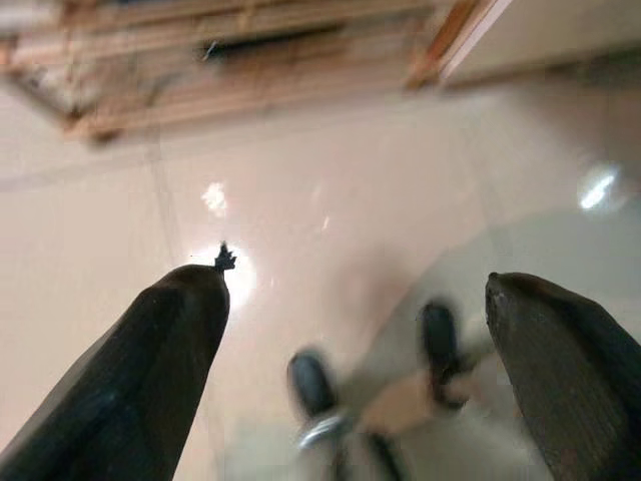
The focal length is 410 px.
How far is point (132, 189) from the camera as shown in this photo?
0.708m

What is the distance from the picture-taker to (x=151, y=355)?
0.064 meters

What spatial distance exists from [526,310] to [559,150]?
0.904m

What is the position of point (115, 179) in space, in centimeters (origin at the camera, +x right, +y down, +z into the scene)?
(-36.5, -10.6, 70.7)

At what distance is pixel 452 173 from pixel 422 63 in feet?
0.696

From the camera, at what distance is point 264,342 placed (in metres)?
0.703

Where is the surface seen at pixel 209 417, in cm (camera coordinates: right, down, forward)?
(-19.3, 29.9, 68.3)

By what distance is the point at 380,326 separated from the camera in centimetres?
71.2

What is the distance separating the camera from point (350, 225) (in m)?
0.724

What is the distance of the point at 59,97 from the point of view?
540mm

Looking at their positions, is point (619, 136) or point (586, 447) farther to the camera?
point (619, 136)

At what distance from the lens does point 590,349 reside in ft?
0.214

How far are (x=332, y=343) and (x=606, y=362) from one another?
2.177 ft

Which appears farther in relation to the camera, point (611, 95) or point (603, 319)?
point (611, 95)

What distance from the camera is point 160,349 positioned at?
0.065 m

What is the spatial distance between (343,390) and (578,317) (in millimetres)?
677

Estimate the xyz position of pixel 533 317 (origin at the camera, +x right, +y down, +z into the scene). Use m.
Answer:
(0.041, 0.015, 0.080)

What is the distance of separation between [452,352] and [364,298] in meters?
0.170

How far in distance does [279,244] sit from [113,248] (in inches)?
11.34

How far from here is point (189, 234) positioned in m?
0.708

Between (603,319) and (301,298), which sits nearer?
(603,319)
